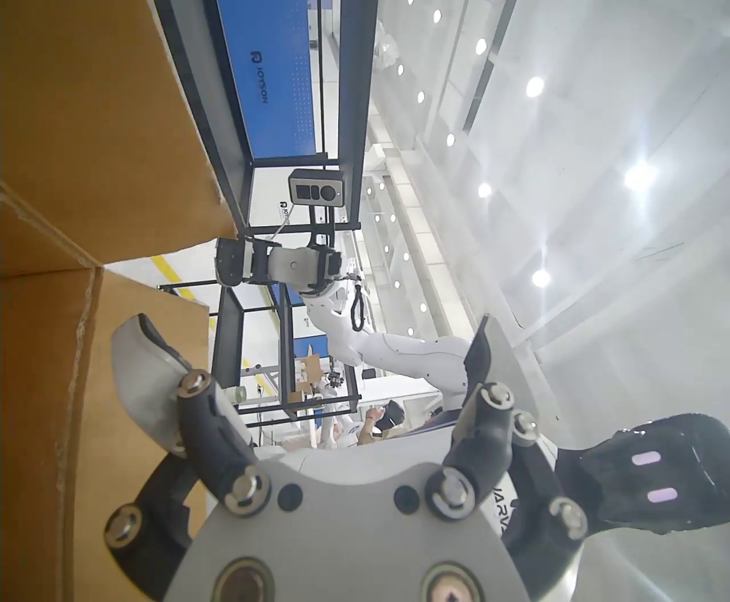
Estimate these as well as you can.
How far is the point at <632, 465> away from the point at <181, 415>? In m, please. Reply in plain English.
Between the point at <632, 465> and the point at <181, 415>, the distance is 0.598 meters.
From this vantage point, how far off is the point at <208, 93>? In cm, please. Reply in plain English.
The point at <208, 93> is at a depth of 57.6 centimeters.
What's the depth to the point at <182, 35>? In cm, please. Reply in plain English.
In camera coordinates, the point at <182, 35> has a depth of 43.8 centimeters.
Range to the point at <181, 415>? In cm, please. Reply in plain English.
In this image, the depth of the point at <181, 415> is roughly 6.7 centimeters.
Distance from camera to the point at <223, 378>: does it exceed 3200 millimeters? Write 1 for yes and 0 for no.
0
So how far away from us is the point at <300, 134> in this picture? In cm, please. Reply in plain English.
The camera sees the point at <300, 134> at a depth of 267.6 centimeters.
